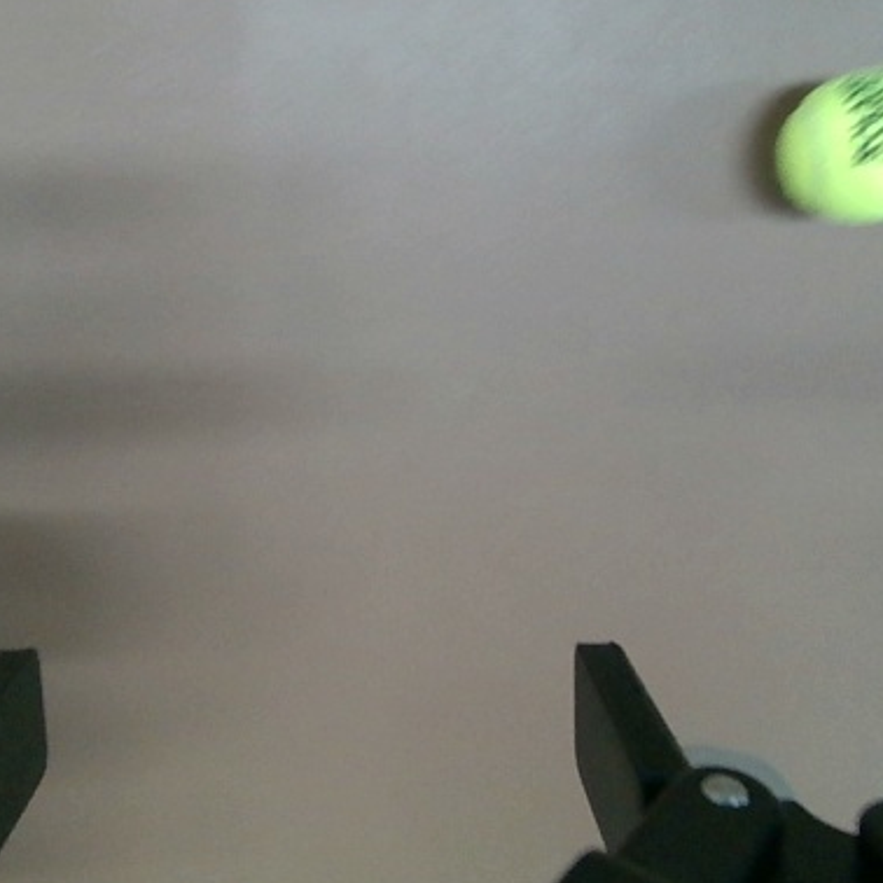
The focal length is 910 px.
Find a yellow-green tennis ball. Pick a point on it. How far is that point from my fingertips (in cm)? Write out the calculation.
Where the fingertips would meet: pixel (310, 662), depth ≈ 16.4 cm
Yellow-green tennis ball: pixel (865, 148), depth ≈ 38.1 cm
Forward = object depth - fingertip depth = 38.1 - 16.4 = 21.7 cm
Right of the fingertips ≈ 22.1 cm
Down from the fingertips ≈ -13.8 cm
Total distance = sqrt(forward^2 + right^2 + down^2) = sqrt(21.7^2 + 22.1^2 + (-13.8)^2) = 33.9 cm
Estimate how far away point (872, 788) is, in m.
0.540
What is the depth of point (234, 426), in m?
0.442
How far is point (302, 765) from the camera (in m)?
0.493
